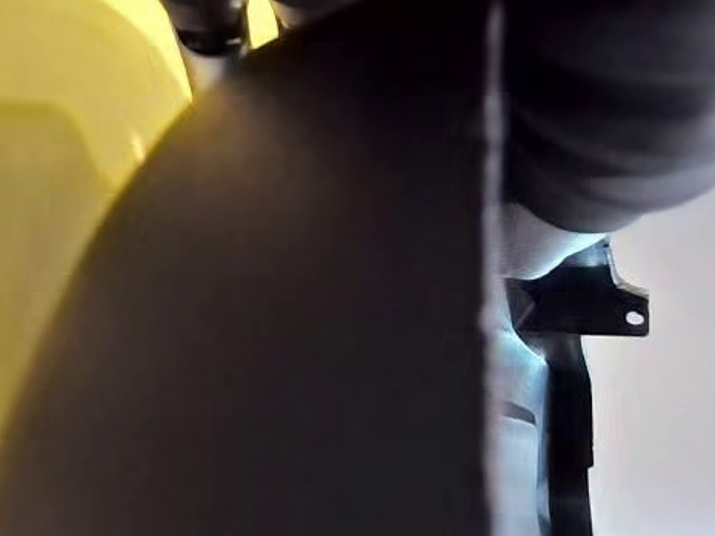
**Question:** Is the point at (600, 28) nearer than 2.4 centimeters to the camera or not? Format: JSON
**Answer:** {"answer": false}

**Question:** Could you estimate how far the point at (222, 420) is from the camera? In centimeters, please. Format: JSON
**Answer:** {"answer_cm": 5.1}

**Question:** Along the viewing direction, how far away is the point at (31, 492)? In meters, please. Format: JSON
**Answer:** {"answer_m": 0.061}

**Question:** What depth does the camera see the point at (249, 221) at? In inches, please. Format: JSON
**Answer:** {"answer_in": 2.3}

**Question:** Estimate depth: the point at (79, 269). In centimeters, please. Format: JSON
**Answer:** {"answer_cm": 7.3}

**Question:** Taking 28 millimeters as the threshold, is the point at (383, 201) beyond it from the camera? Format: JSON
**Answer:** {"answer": true}

